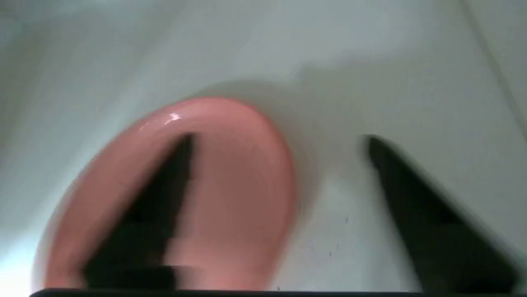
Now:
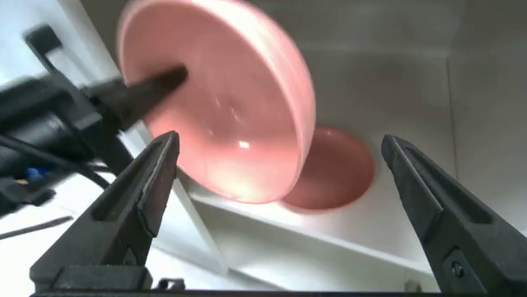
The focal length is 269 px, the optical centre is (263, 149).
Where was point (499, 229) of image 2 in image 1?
on the gripper
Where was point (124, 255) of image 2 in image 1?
on the gripper
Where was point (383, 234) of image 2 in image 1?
out of view
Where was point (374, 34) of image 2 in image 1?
out of view
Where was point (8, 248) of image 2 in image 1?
out of view
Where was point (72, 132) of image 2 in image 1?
out of view
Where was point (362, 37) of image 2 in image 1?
out of view
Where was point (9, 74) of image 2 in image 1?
out of view
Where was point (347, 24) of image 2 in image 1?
out of view
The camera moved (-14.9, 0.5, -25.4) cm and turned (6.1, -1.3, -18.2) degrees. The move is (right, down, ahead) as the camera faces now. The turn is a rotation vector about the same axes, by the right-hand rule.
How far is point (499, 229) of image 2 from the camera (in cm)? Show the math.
Same point in image 1: it moves with the camera, so can't triangulate
Estimated depth ≈ 7.5 cm
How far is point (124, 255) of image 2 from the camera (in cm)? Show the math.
Same point in image 1: it moves with the camera, so can't triangulate
Estimated depth ≈ 7.7 cm
